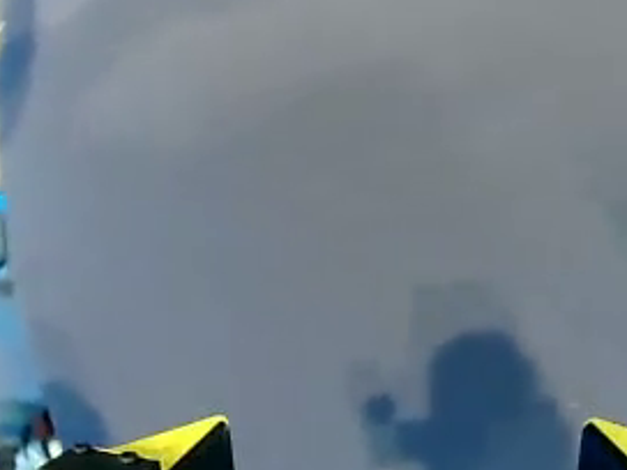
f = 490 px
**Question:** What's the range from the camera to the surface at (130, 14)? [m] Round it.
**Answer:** 0.44 m

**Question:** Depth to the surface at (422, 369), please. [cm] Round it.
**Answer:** 31 cm

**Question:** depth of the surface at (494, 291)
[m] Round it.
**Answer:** 0.30 m

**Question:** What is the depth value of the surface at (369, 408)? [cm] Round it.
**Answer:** 31 cm

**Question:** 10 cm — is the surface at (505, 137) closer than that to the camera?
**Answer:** no

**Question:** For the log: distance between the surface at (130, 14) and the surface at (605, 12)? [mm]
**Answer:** 443 mm

